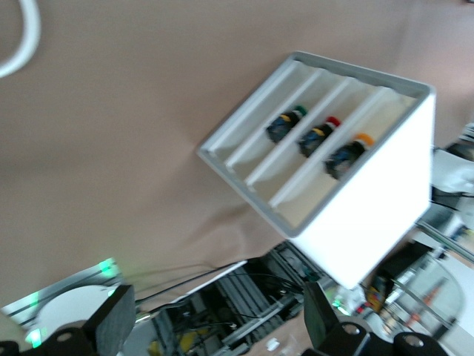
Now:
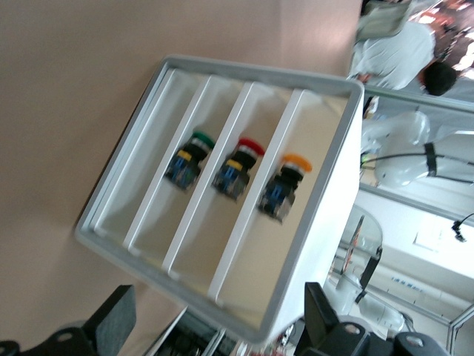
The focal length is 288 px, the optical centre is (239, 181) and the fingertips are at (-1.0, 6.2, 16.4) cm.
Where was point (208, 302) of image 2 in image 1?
[267, 206]
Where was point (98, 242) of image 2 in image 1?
[209, 158]
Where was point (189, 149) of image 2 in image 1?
[290, 115]
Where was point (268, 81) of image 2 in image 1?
[362, 79]
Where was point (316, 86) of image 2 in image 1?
[397, 85]
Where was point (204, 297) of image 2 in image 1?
[266, 203]
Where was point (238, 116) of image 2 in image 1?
[330, 99]
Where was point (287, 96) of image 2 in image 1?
[372, 90]
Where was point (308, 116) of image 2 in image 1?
[386, 109]
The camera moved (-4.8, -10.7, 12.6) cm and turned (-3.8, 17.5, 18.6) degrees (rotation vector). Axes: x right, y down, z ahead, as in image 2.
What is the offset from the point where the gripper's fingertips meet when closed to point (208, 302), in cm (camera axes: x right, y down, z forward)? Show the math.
Match in image 1: (267, 206)
Lens distortion: small
Without the rotation = (267, 206) rotated by (3.8, -17.5, -18.6) degrees = (183, 191)
Shift in y = 191 - 302 = -111 px
Pixels from centre = 191 - 181 = 10 px
Depth = (focal length * move down - pixels from centre * move ahead) / shift = (288 * (-10.7) - 10 * 12.6) / (-111) = (-3081.6 - 126) / (-111) = -3207.6 / (-111) = 28.9 cm
Right of the camera = (x - centre x) * depth / focal length = (208 - 239) * 28.9 / 288 = -3.1 cm
Down from the camera = (y - centre y) * depth / focal length = (302 - 181) * 28.9 / 288 = 12.1 cm
Offset = (right, down, depth) - fingertips = (-3.1, 12.1, 28.9) - (-1.0, 6.2, 16.4) = (-2.1, 5.9, 12.5) cm
If I closed now, would that point be between the fingertips? no
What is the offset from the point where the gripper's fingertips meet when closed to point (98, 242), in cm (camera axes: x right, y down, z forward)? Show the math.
Match in image 1: (209, 158)
Lens distortion: small
Without the rotation = (209, 158) rotated by (3.8, -17.5, -18.6) degrees = (105, 163)
Shift in y = 163 - 242 = -79 px
Pixels from centre = 163 - 181 = -18 px
Depth = (focal length * move down - pixels from centre * move ahead) / shift = (288 * (-10.7) - (-18) * 12.6) / (-79) = (-3081.6 - (-226.8)) / (-79) = -2854.8 / (-79) = 36.1 cm
Right of the camera = (x - centre x) * depth / focal length = (98 - 239) * 36.1 / 288 = -17.7 cm
Down from the camera = (y - centre y) * depth / focal length = (242 - 181) * 36.1 / 288 = 7.6 cm
Offset = (right, down, depth) - fingertips = (-17.7, 7.6, 36.1) - (-1.0, 6.2, 16.4) = (-16.7, 1.4, 19.7) cm
If I closed now, would that point be between the fingertips? no
